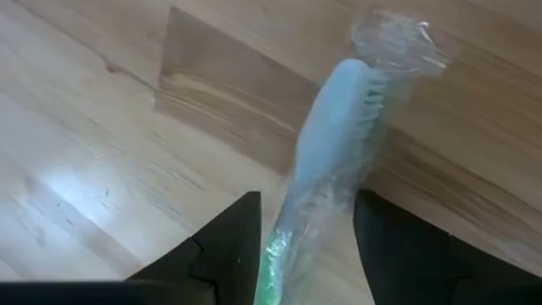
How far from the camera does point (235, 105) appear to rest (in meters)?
0.102

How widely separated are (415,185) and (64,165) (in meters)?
0.142

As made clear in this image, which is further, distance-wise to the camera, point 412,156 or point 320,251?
point 320,251

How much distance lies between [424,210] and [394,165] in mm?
14

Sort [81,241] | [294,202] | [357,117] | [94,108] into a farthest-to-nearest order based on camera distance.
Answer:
1. [81,241]
2. [94,108]
3. [294,202]
4. [357,117]

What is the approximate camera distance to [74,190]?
0.533 feet

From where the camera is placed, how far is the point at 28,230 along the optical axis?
204 mm

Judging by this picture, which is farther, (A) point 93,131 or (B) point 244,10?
(A) point 93,131

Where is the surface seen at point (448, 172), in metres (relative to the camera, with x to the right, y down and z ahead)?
(0.041, 0.005, 0.083)

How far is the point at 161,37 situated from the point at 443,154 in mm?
81

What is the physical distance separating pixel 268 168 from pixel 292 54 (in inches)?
1.37

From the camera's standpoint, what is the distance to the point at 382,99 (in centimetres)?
8.1

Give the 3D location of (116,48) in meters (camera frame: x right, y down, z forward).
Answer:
(-0.049, -0.033, 0.113)

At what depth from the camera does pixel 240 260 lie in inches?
2.84

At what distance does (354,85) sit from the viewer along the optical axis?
3.22 inches

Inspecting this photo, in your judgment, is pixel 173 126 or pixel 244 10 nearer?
pixel 244 10

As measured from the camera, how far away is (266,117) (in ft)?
0.324

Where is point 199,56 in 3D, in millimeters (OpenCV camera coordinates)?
(-20, -27, 100)

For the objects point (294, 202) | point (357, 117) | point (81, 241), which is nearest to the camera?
point (357, 117)

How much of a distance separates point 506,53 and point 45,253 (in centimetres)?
23.4

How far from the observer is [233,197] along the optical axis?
0.388ft

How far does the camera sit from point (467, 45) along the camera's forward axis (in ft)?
0.228

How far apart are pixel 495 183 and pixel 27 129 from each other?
176 millimetres
